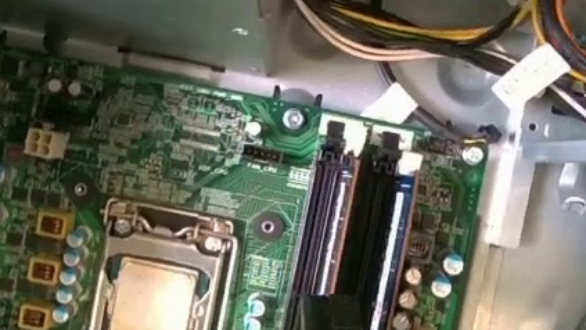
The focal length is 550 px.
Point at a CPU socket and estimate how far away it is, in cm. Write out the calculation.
Location: (169, 258)
Edges: (97, 281), (225, 304)
Size in the image = √((225 − 97)² + (304 − 281)²) = 130 px
Actual size ≈ 5.0 cm
Depth = focal length × actual size ÷ size in the image = 550 × 5.0 ÷ 130 = 21.2 cm
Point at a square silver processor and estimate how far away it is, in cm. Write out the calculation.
Location: (151, 298)
Edges: (111, 296), (191, 311)
Size in the image = √((191 − 111)² + (311 − 296)²) = 81 px
Actual size ≈ 3.2 cm
Depth = focal length × actual size ÷ size in the image = 550 × 3.2 ÷ 81 = 21.7 cm
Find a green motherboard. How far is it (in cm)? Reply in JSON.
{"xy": [111, 222], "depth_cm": 21.3}
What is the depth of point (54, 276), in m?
0.208
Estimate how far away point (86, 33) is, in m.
0.206
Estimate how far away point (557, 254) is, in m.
0.236
